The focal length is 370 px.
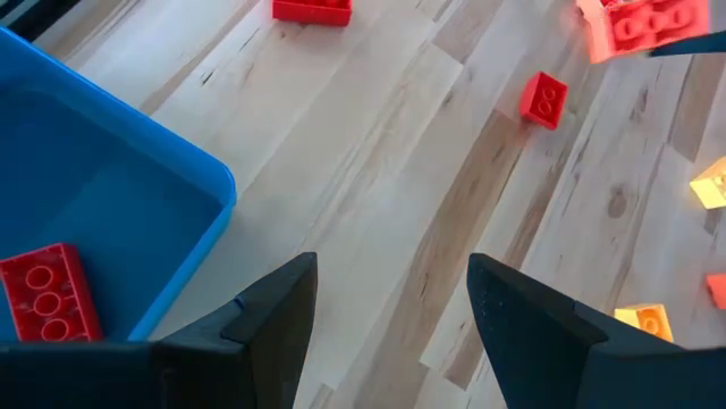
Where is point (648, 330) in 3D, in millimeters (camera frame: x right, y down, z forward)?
(239, 103, 308)

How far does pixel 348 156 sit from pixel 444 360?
0.583 feet

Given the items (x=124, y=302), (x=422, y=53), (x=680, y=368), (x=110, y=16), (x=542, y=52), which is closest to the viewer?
(x=680, y=368)

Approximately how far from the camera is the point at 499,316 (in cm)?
8.8

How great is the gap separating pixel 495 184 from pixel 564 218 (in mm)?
75

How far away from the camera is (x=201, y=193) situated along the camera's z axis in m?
0.27

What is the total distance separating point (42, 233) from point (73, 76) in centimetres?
10.8

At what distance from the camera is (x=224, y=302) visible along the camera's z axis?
25.6cm

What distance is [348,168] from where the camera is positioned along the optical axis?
299 mm

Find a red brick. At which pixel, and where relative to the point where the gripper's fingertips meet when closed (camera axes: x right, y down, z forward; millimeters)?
(42,297), offset (-198, 33, 102)

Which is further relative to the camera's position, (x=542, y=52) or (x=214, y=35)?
(x=542, y=52)

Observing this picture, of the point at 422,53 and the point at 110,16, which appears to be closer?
the point at 110,16

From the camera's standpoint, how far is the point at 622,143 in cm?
37.4

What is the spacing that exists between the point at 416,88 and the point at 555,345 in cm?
29.5

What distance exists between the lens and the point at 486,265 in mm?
96

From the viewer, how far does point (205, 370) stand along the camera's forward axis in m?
0.04

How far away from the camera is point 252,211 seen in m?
0.27

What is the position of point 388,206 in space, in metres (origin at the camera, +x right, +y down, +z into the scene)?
(0.019, -0.002, 0.300)
